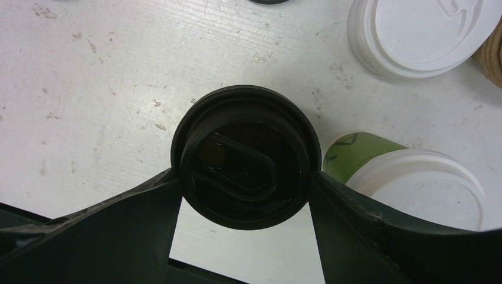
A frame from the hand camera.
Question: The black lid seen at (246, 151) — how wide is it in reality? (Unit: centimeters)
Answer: roughly 7.8 cm

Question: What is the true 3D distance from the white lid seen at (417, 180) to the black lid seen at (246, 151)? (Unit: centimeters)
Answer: roughly 9.5 cm

